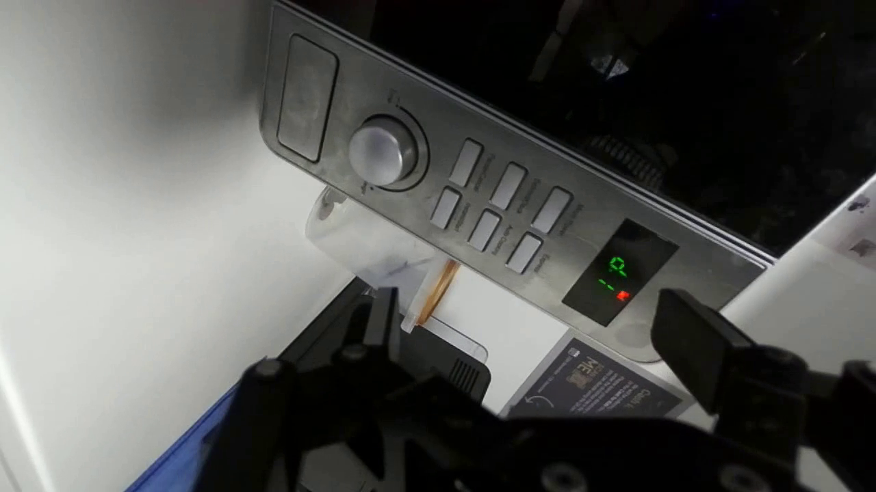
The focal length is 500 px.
estimated 3D distance, the round dial at (382, 150) to the lit display at (619, 272) - 11.9 cm
the large rectangular button real-world length - 5.8 cm
camera depth of the round dial - 22.8 cm
